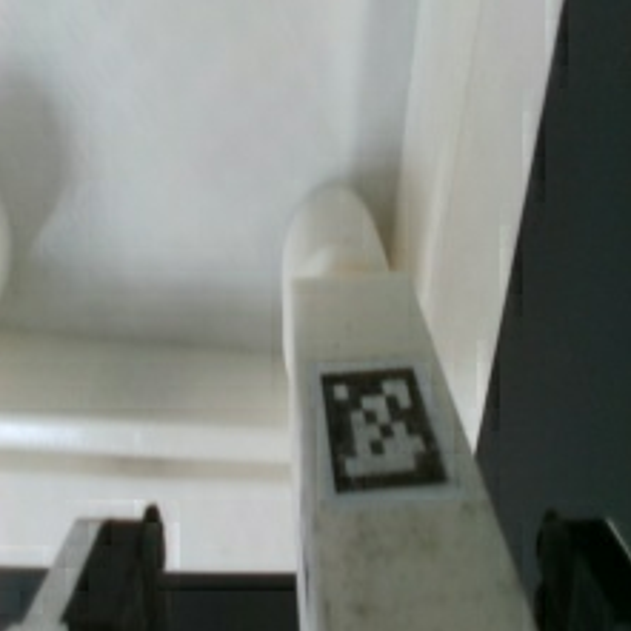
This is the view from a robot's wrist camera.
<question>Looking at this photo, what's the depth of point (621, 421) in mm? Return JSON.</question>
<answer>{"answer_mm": 182}</answer>
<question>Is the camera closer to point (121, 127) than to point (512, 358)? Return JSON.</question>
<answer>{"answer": true}</answer>
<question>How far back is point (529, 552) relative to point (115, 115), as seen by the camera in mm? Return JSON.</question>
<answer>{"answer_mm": 64}</answer>
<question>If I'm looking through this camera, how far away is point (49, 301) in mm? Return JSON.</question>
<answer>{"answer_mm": 144}</answer>
